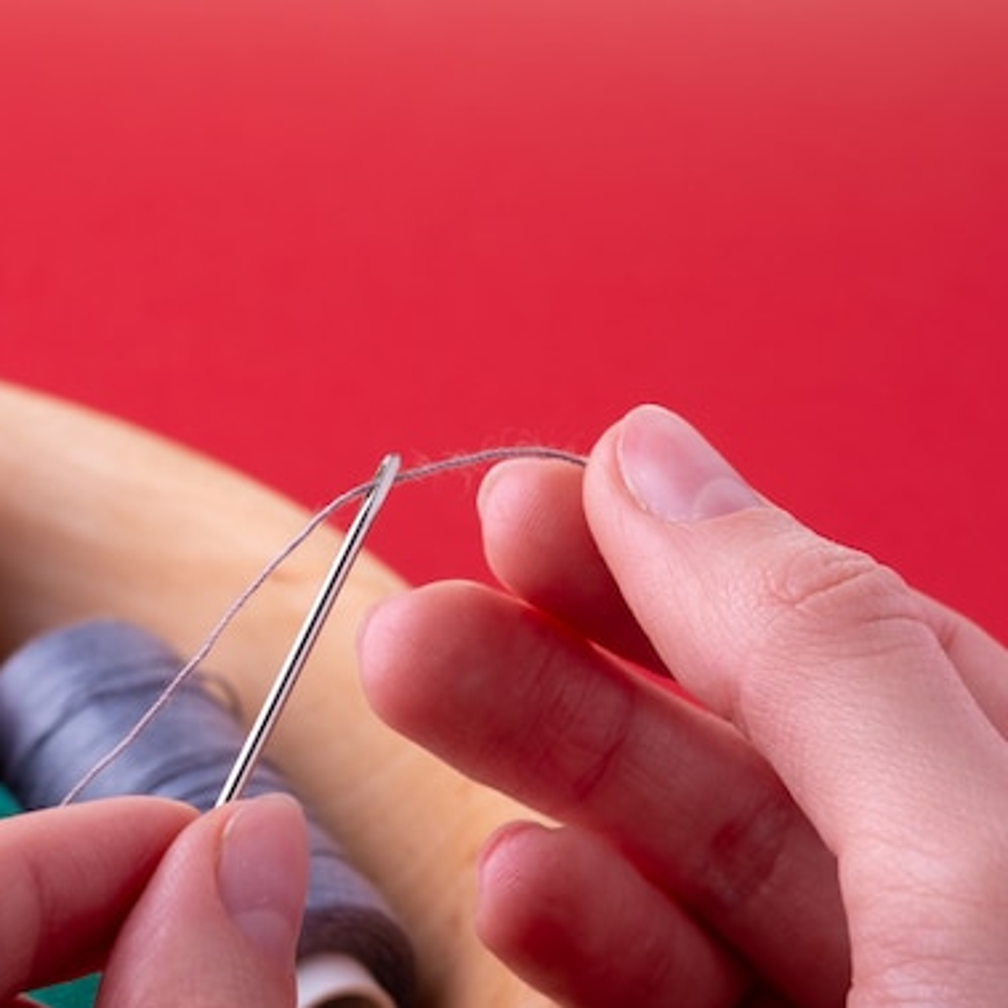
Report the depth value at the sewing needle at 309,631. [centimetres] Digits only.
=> 29.2
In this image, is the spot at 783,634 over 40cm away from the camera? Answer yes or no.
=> No
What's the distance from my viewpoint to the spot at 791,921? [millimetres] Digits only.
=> 327
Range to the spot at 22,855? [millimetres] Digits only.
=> 257
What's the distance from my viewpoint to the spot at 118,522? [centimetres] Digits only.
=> 39.8
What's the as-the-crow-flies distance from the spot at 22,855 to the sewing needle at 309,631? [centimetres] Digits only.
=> 4.5
